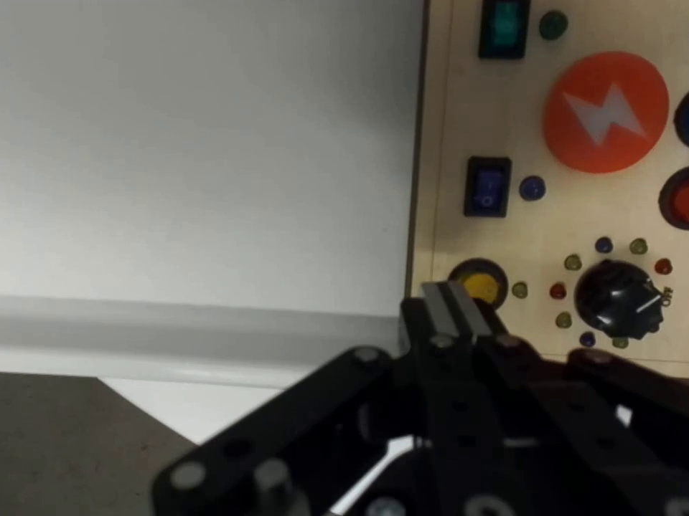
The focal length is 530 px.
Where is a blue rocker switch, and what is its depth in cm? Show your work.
Pixel: (486, 188)
Edge pixels: (485, 216), (489, 158)
Span in pixels = sqrt((489 - 485)^2 + (216 - 158)^2) = 58 px
Actual span: about 2.1 cm
Depth = focal length * actual span / span in pixels = 530 * 2.1 / 58 = 19.2 cm
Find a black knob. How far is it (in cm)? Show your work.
Pixel: (617, 297)
Edge pixels: (603, 332), (640, 268)
Span in pixels = sqrt((640 - 603)^2 + (332 - 268)^2) = 74 px
Actual span: about 2.7 cm
Depth = focal length * actual span / span in pixels = 530 * 2.7 / 74 = 19.3 cm
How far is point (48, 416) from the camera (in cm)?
106.8
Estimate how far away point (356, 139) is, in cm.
21.4
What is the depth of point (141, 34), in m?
0.207
